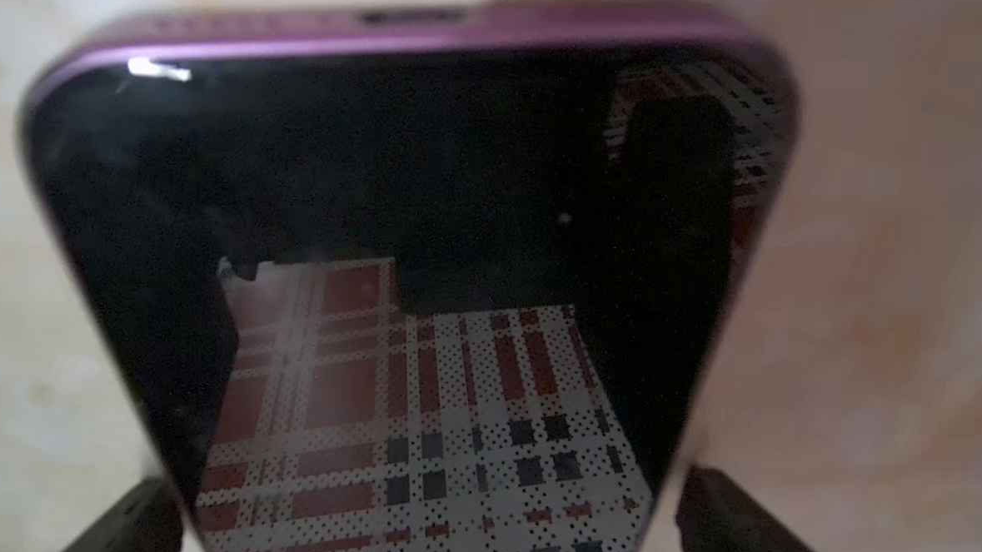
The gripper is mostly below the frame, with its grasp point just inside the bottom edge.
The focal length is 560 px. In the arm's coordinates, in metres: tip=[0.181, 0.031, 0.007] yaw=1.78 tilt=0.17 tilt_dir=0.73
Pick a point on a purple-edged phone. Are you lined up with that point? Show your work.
Purple-edged phone: pixel (412, 200)
Going straight down, the gripper lands at: (421, 484)
Offset right in the picture ≈ -0.001 m
Offset up in the picture ≈ 0.062 m
Picture right, in the arm's axes = (cos(yaw), sin(yaw)) = (cos(1.78), sin(1.78)) = (-0.208, 0.978)
Picture up, in the arm's axes = (-sin(yaw), cos(yaw)) = (-0.978, -0.208)
Move = offset right × picture right + offset up × picture up = -0.001 × (-0.208, 0.978) + 0.062 × (-0.978, -0.208) = (-0.060, -0.014) m
New position = tip + move = (0.181, 0.031) + (-0.060, -0.014) = (0.121, 0.017) m
Distance to move = √((-0.060)² + (-0.014)²) = 0.062 m
Lined up (within 0.02 m)? 0.062 ≥ 0.02, so no
